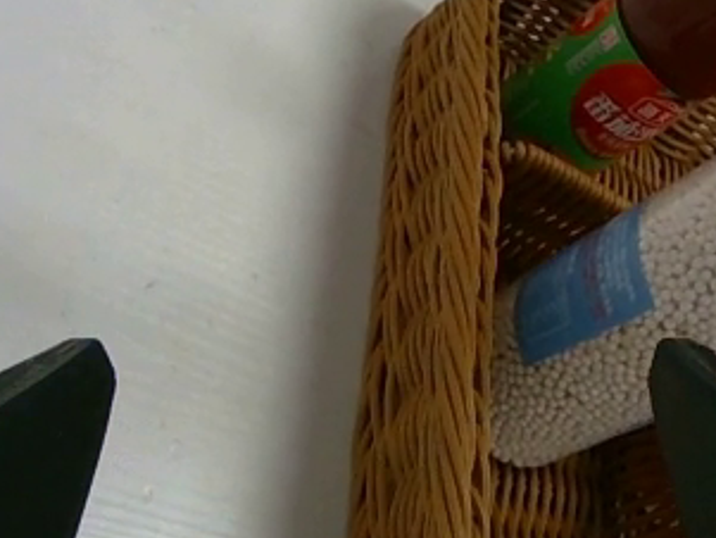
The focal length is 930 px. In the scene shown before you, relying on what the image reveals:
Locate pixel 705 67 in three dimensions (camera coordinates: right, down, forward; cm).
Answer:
(11.6, -6.7, 30.3)

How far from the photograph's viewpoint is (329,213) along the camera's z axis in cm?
32.5

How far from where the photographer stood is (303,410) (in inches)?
11.13

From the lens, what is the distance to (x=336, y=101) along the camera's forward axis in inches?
13.84

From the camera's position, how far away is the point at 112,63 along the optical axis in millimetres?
303

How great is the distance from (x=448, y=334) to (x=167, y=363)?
0.081 m

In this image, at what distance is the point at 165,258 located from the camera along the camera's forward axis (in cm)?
28.1

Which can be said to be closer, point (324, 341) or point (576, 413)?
point (576, 413)

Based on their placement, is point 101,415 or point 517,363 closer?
point 101,415

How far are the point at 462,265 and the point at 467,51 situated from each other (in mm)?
85

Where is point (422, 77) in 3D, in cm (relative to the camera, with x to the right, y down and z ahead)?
(2.5, -7.2, 34.9)

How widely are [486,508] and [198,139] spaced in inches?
6.11

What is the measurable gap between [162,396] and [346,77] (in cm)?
15.7

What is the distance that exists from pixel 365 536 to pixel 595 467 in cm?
10.9

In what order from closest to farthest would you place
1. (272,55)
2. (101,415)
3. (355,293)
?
1. (101,415)
2. (355,293)
3. (272,55)

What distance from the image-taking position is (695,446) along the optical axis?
126 millimetres

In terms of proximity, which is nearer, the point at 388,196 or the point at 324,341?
the point at 324,341

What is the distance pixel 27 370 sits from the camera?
0.427ft

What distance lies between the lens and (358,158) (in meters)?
0.344

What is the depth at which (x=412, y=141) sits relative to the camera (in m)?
0.333

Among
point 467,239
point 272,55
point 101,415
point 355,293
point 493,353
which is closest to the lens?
point 101,415

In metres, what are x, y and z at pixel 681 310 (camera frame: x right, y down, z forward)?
(0.083, 0.011, 0.235)
